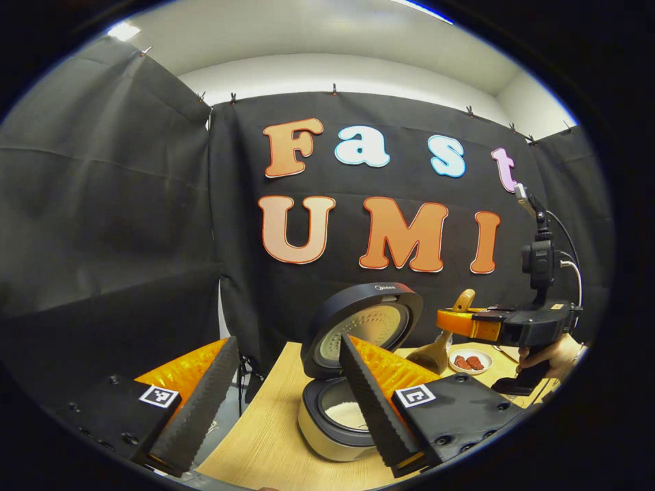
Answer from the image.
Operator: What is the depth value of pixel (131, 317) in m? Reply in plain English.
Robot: It's about 0.391 m away.
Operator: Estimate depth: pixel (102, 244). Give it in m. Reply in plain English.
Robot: Its depth is about 0.319 m.
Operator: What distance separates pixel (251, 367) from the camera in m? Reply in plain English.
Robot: 1.005 m from the camera.
